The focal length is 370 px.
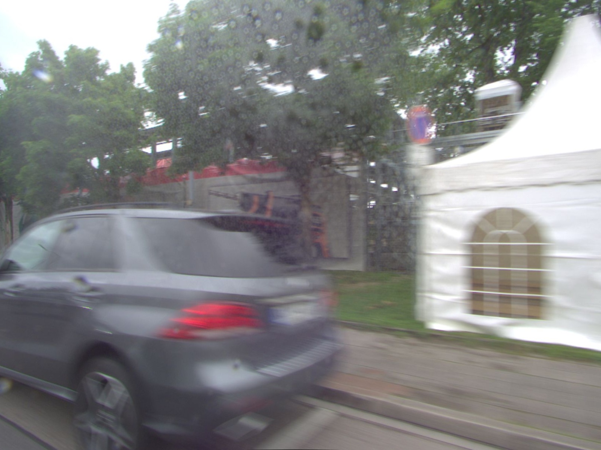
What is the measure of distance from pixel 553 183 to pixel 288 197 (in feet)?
29.0

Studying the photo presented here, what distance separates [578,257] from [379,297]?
11.7ft

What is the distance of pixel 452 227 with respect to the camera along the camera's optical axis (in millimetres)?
5363

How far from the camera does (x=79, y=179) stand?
41.7 ft

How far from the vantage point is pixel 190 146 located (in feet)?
28.2

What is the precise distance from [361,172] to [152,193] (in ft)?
32.6

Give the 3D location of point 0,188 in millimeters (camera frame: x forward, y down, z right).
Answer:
(19669, -1904, -16309)

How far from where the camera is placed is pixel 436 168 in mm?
5431

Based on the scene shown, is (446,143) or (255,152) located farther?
(255,152)

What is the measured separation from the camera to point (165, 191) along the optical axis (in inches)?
630

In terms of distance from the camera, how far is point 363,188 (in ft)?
37.2

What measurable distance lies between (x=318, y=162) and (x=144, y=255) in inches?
312

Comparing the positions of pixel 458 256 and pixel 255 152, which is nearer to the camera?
pixel 458 256

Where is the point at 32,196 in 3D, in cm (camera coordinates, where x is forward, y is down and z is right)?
(1287, -98, -950)

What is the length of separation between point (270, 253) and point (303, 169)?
521cm

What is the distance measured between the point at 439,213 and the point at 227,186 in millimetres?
10102

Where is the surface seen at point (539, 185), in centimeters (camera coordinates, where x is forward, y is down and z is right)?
(480, -48, 306)

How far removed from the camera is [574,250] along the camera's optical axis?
4.59 meters

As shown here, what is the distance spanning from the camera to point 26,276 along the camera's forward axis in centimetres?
296

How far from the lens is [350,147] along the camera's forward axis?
9243 millimetres

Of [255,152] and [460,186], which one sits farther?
[255,152]

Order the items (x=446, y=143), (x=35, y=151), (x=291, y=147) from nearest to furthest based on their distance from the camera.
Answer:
(x=291, y=147) < (x=446, y=143) < (x=35, y=151)

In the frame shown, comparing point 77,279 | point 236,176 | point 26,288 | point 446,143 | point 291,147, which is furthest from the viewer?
point 236,176
